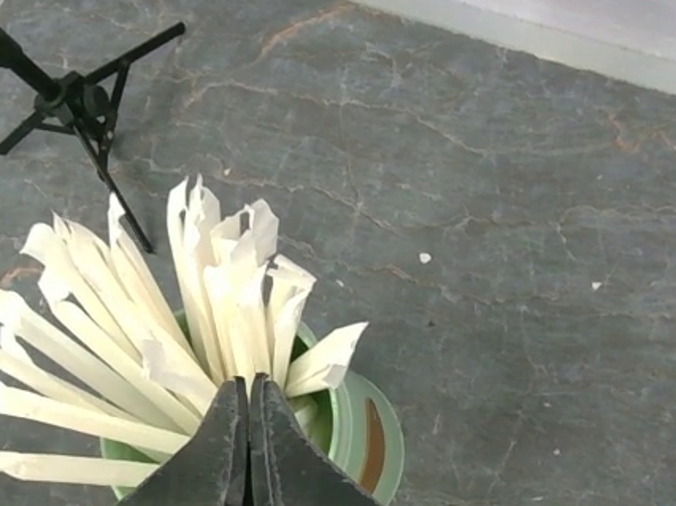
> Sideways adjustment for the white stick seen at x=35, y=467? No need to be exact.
8 cm to the left
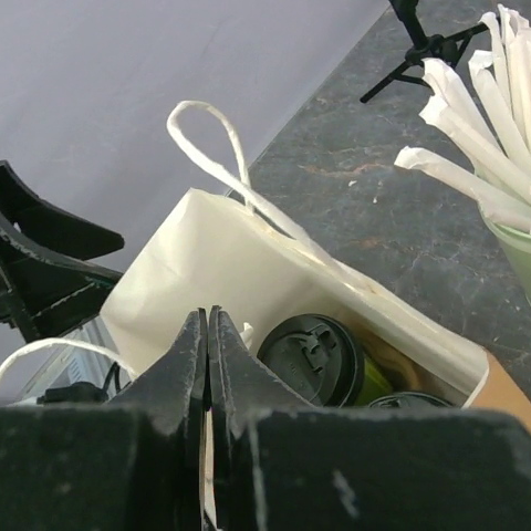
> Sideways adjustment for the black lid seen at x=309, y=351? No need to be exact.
7 cm to the right
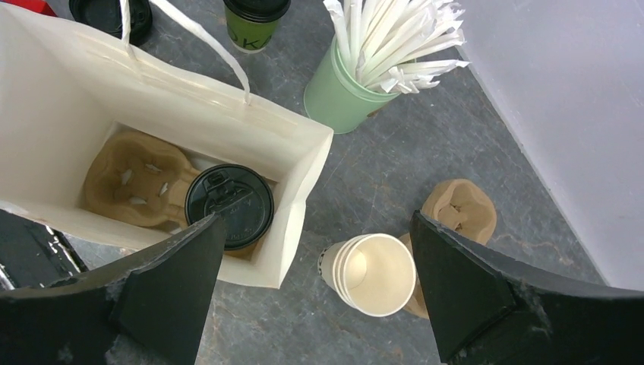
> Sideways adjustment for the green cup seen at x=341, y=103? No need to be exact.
3 cm to the right
